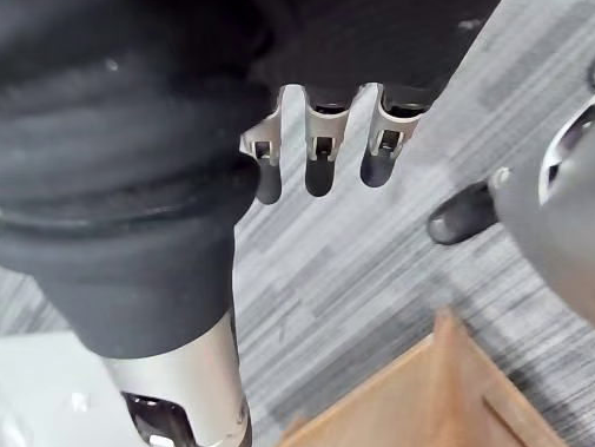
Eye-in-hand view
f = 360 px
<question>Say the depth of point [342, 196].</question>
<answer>Point [342, 196] is at a depth of 60.9cm.</answer>
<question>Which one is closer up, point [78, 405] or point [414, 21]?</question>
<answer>Between point [414, 21] and point [78, 405], the nearer to the camera turns out to be point [414, 21].</answer>
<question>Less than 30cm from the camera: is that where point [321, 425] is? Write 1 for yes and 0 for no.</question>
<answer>0</answer>
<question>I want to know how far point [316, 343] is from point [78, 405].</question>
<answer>The estimated distance from point [78, 405] to point [316, 343] is 40.6cm.</answer>
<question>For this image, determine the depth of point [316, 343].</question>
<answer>Relative to the camera, point [316, 343] sits at a depth of 63.9cm.</answer>
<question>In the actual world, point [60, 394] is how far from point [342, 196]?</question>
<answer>The vector from point [60, 394] to point [342, 196] has a length of 56.7cm.</answer>
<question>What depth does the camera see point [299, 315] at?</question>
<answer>By my estimate, point [299, 315] is 65.2cm from the camera.</answer>
